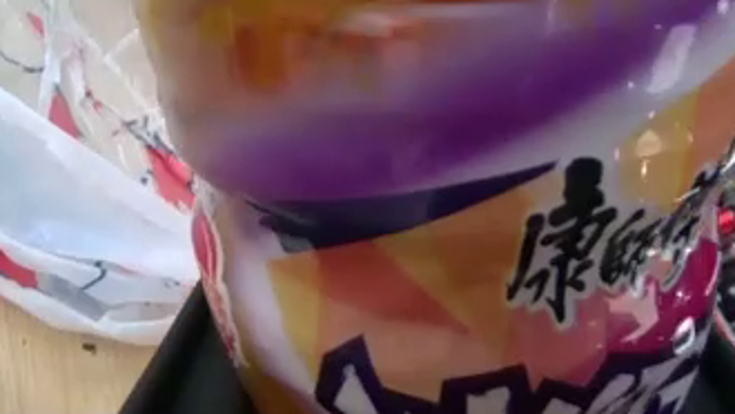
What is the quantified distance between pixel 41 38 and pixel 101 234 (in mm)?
141

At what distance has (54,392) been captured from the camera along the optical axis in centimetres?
23.2

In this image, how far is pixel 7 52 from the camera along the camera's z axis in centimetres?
31.3

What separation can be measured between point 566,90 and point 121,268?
8.78 inches

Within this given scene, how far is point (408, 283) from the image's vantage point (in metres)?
0.066

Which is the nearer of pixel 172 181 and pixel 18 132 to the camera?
pixel 18 132

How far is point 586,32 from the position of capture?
0.056 meters

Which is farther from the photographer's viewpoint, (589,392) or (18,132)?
(18,132)

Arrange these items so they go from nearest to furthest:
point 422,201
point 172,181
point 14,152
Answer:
1. point 422,201
2. point 14,152
3. point 172,181

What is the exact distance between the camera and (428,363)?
6.9 cm

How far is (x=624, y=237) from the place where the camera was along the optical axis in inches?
2.60

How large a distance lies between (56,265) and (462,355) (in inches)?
7.96

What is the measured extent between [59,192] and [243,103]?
0.198m

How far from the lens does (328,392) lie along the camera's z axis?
0.240ft

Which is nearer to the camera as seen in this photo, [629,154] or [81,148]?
[629,154]

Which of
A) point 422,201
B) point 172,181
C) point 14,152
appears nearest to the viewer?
point 422,201

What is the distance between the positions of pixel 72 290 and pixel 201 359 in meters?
0.169

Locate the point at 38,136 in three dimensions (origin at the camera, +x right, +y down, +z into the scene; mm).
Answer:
(-104, -22, 234)

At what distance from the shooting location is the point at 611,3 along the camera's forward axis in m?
0.056

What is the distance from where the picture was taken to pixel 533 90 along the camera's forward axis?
0.058 m

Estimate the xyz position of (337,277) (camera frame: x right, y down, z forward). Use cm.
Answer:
(-0.3, 0.7, 6.7)

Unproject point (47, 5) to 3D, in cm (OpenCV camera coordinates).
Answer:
(-15.5, -9.7, 36.4)

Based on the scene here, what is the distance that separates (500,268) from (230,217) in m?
0.026
